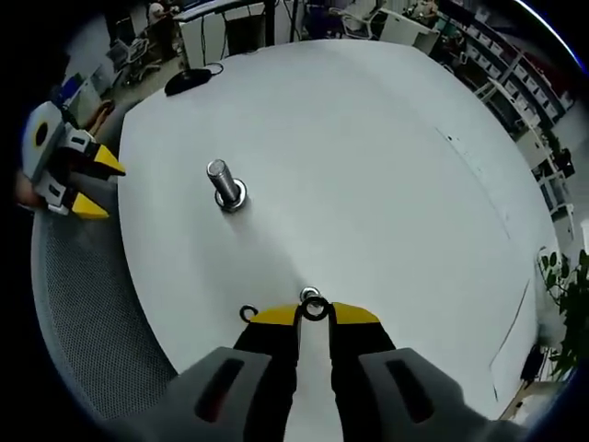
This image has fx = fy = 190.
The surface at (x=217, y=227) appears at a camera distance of 200 mm.
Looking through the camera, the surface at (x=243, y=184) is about 203 mm away.
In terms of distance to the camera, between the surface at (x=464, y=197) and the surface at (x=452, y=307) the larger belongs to the surface at (x=464, y=197).
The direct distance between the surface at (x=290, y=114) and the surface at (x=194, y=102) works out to 194 mm.
